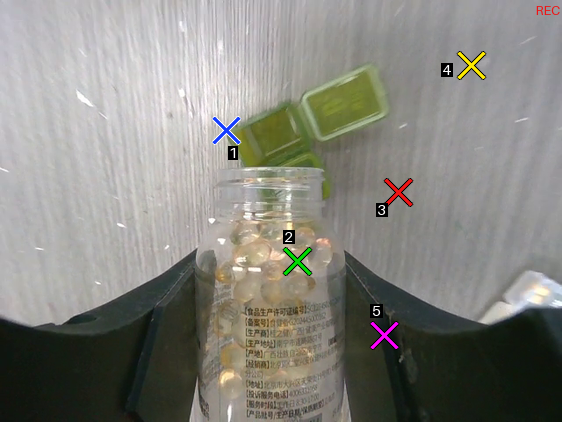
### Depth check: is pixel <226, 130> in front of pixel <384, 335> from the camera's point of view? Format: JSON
{"estimate": false}

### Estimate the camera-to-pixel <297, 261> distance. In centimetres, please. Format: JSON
{"estimate_cm": 10.2}

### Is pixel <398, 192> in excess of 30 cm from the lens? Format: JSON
{"estimate": false}

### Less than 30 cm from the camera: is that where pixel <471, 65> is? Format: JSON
{"estimate": true}

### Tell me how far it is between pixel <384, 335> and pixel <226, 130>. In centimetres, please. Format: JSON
{"estimate_cm": 16.0}

